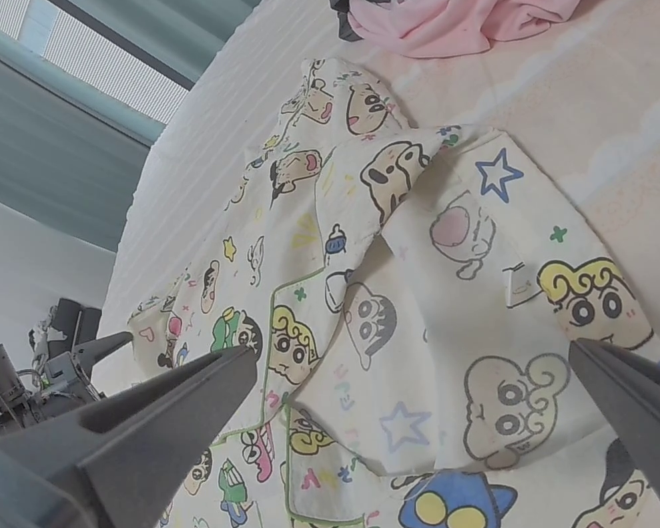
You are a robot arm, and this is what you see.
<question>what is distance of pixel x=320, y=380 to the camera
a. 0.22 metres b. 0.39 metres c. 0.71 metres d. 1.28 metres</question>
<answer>a</answer>
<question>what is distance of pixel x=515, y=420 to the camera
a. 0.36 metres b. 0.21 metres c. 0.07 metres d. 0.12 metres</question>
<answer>d</answer>
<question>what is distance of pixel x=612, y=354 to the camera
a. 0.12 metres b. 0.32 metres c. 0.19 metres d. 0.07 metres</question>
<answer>d</answer>
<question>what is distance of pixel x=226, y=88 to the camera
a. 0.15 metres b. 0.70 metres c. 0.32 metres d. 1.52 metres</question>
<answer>b</answer>
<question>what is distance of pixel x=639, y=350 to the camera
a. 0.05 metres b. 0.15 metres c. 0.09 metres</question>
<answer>c</answer>
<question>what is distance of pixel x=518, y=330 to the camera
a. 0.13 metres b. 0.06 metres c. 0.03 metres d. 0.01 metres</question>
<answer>a</answer>
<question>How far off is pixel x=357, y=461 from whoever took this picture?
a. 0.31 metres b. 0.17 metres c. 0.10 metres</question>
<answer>b</answer>
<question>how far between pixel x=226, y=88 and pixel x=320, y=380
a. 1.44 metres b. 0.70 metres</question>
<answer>b</answer>
